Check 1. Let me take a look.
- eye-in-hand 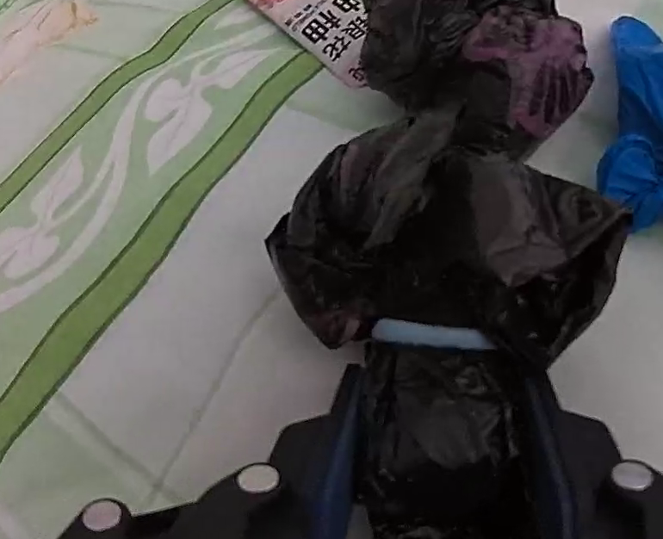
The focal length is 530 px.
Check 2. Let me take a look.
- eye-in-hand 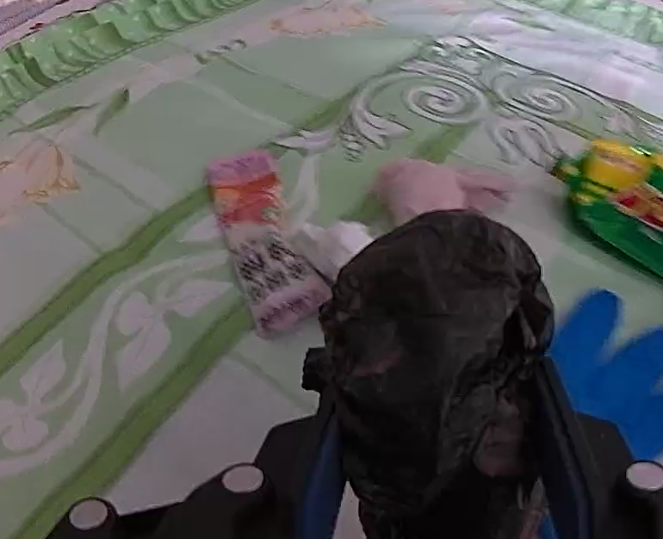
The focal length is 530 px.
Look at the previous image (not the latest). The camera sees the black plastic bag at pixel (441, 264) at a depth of 0.108 m.
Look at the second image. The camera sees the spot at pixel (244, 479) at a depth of 0.081 m.
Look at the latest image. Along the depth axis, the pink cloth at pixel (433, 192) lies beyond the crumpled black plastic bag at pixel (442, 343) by 0.186 m.
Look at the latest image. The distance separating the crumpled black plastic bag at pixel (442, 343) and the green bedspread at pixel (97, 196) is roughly 0.291 m.
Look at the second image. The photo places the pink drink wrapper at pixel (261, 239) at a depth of 0.287 m.
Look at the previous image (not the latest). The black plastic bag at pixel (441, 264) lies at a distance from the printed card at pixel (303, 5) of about 0.171 m.
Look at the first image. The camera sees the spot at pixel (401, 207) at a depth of 0.110 m.
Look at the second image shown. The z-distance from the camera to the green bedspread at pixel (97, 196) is 0.318 m.
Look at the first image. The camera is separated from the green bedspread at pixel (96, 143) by 0.204 m.
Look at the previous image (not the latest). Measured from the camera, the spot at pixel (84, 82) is 0.232 m away.
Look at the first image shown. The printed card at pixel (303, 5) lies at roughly 0.223 m from the camera.
